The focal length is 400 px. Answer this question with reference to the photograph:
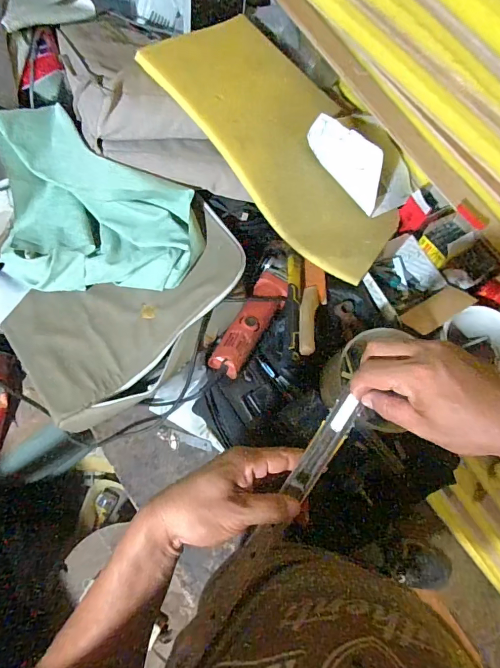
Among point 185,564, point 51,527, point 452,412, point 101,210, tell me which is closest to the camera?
point 452,412

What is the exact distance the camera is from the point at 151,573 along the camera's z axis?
325mm

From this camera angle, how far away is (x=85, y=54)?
0.658 meters

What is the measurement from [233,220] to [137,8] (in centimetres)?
58.6

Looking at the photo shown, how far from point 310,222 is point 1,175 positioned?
533mm

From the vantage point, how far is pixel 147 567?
0.323m

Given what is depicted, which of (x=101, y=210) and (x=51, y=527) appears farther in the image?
(x=51, y=527)

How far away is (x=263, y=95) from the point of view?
2.405ft

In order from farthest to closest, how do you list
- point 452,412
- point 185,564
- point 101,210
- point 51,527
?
point 51,527
point 101,210
point 185,564
point 452,412

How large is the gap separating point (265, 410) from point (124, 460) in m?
0.267

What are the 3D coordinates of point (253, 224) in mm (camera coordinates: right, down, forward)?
(7, -205, 750)

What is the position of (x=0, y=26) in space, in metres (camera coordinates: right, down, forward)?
(-0.392, -0.482, 0.629)

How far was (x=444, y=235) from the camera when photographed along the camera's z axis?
733 mm

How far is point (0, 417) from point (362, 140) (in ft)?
3.261

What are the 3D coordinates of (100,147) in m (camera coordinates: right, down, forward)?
(-0.236, -0.295, 0.636)

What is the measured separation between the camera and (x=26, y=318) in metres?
0.720

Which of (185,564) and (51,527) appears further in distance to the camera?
(51,527)

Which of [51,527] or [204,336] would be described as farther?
[51,527]

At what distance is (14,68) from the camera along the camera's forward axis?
645 millimetres

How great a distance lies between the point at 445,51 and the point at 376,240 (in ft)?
0.974

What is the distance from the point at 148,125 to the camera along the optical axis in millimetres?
613

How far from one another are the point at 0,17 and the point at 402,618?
0.955m

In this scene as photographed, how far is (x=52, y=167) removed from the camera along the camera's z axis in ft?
2.256
